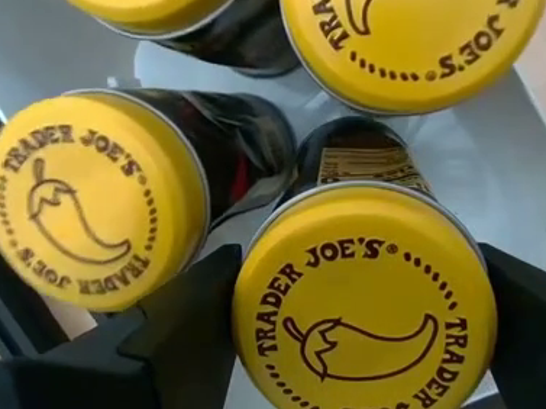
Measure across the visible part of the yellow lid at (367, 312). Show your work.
Actual size ≈ 4.7 cm
Edge pixels: (233, 312), (496, 312)
Size in the image = 496 - 233 = 263 px
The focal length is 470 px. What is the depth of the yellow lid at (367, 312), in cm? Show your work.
Distance = focal length * actual size / size in the image = 470 * 4.7 / 263 = 8.4 cm
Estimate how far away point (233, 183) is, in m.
0.125
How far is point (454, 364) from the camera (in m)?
0.083
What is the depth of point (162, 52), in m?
0.203
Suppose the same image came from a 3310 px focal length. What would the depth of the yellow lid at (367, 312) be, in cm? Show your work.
Distance = focal length * actual size / size in the image = 3310 * 4.7 / 263 = 59.2 cm
